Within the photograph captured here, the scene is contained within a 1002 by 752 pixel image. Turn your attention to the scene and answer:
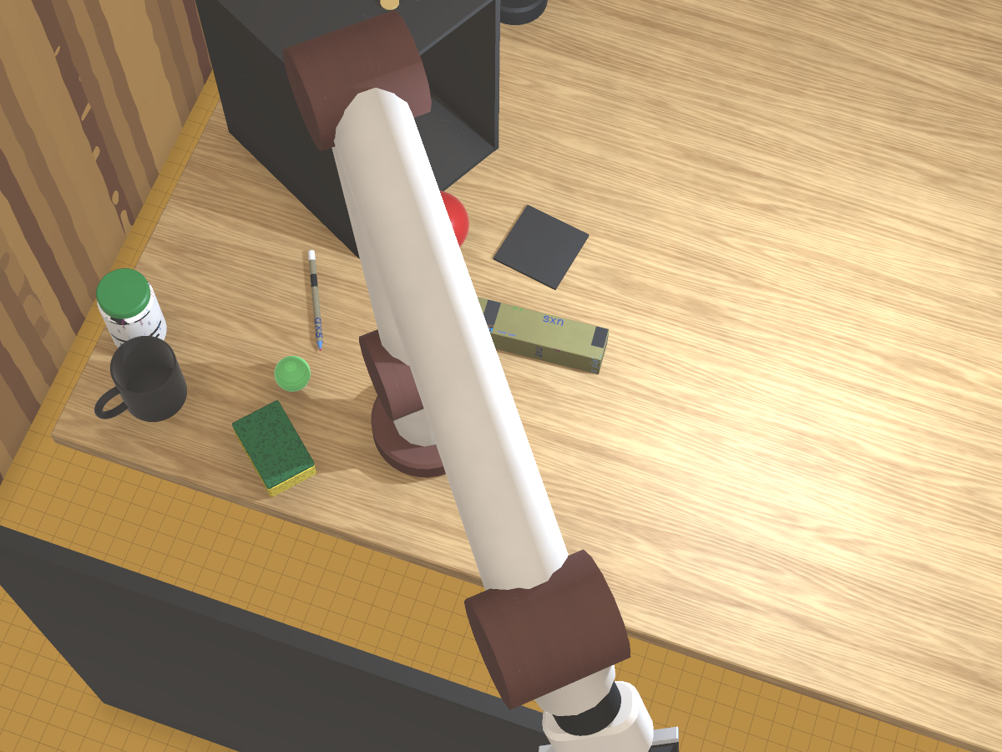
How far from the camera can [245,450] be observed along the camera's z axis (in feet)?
6.334

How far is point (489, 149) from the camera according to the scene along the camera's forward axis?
2.130 meters

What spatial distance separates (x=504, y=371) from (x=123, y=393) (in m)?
0.453

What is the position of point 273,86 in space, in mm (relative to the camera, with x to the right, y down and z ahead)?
(-261, -331, 1884)

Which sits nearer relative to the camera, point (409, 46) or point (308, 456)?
point (409, 46)

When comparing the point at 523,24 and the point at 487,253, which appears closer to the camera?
the point at 487,253

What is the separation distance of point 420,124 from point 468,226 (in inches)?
7.32

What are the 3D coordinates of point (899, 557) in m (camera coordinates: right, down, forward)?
(0.462, 0.211, 1.908)

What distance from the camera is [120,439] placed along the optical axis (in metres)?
1.963

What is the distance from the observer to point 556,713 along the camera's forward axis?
138.2 centimetres

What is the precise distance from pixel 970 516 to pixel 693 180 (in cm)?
54.9

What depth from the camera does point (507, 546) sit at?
134.8 centimetres

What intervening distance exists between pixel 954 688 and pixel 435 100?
98.0 centimetres

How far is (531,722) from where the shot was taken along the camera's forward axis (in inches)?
67.41

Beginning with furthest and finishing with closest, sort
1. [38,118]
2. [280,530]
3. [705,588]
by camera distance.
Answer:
[280,530], [38,118], [705,588]

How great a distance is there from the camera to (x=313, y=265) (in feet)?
6.743

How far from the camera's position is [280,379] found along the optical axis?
6.434 ft
